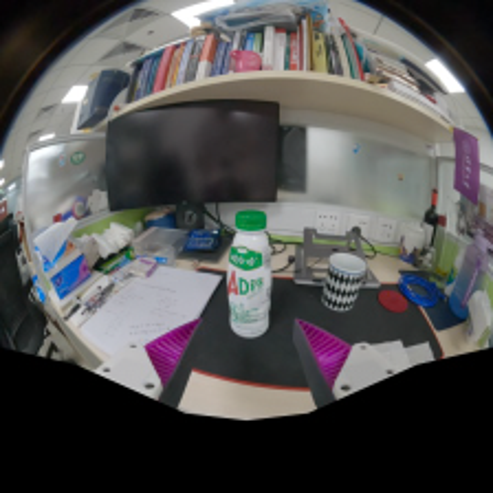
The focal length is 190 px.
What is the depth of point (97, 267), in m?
0.47
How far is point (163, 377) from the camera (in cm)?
6.9
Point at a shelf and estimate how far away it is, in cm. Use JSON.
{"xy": [265, 91], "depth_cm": 37.0}
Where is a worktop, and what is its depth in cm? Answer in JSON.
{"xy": [223, 390], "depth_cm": 19.6}
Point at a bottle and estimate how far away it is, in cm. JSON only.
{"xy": [249, 276], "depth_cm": 24.1}
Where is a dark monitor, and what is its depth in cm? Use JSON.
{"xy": [194, 159], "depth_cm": 50.2}
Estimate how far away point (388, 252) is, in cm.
57.4
